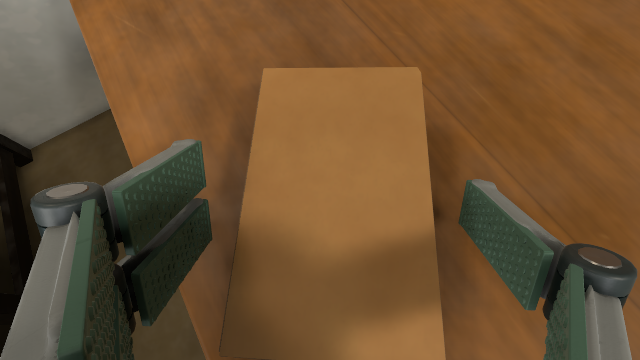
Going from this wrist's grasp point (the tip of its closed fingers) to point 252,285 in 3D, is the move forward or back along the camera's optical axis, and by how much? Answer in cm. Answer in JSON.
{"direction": "back", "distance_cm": 2.1}

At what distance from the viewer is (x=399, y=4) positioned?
28.8cm

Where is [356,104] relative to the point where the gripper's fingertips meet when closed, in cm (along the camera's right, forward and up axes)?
(1.4, 1.5, 5.6)

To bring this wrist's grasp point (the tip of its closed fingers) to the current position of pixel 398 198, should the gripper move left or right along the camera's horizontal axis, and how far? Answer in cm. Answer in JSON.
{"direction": "right", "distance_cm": 3.2}

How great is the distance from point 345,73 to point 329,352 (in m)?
0.149

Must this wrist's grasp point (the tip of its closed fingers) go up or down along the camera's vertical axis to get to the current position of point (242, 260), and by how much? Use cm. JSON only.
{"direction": "down", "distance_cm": 2.6}

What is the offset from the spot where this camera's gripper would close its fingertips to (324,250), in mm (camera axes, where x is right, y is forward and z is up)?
(-5, -17, -21)

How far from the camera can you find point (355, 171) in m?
0.173

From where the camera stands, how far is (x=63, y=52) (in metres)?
1.025

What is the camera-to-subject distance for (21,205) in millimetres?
1036

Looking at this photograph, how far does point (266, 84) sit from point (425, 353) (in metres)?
0.163

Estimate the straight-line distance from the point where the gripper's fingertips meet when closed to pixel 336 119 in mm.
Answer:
48

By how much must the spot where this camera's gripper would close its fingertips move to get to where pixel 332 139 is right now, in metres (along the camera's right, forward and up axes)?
(0.000, 0.007, 0.035)

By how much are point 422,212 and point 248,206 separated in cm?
8.7

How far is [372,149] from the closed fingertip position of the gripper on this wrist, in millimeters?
36

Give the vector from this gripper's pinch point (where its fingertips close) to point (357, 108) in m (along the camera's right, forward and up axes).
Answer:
(0.014, 0.014, 0.053)

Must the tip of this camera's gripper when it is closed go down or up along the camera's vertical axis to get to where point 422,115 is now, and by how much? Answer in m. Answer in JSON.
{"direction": "up", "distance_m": 0.049}

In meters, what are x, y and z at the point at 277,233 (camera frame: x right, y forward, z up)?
(-0.021, 0.163, -0.026)

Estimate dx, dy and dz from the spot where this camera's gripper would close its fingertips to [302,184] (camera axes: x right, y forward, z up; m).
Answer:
(-0.016, -0.003, 0.010)

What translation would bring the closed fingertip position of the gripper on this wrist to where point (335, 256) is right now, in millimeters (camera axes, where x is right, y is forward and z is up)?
(0, -19, -23)
